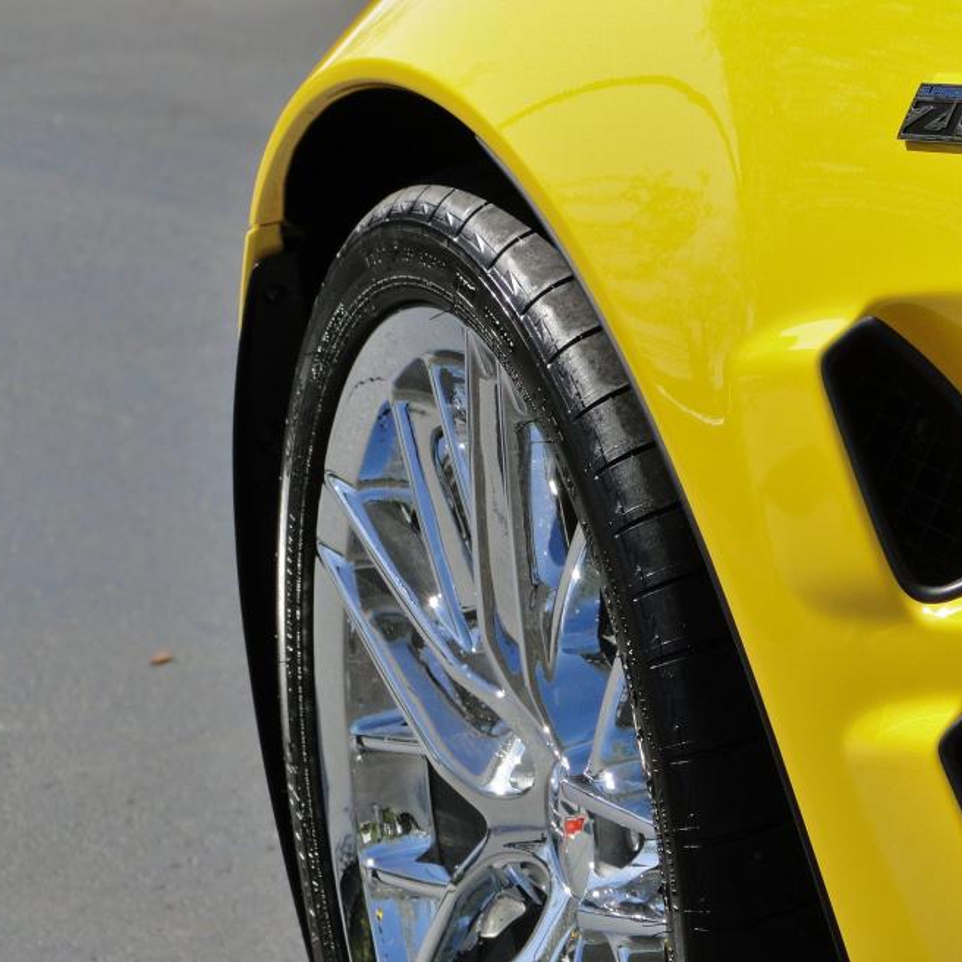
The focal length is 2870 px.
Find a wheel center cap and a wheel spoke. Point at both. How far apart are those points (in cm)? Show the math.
Wheel center cap: pixel (572, 838), depth ≈ 176.7 cm
Wheel spoke: pixel (500, 528), depth ≈ 180.1 cm
Offset in the image plane ≈ 19.6 cm
Depth offset = 180.1 − 176.7 = 3.4 cm
Total distance = √(offset in the image plane² + depth offset²) = √(19.6² + 3.4²) = 19.9 cm
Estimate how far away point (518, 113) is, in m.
1.63
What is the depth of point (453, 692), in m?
1.92
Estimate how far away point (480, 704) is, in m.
1.90
